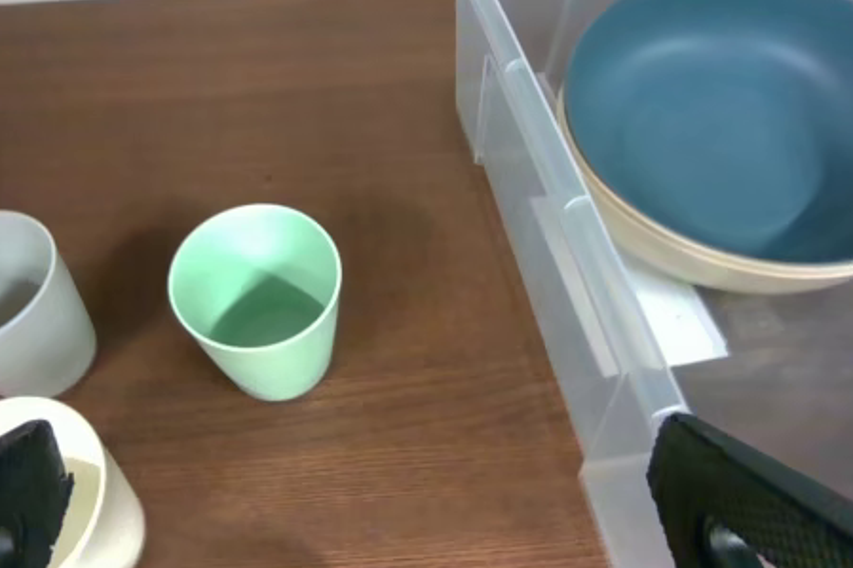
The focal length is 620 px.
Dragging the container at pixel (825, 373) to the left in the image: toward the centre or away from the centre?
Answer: Toward the centre.
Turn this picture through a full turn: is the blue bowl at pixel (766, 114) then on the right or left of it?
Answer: Right.
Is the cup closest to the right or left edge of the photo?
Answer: Left.
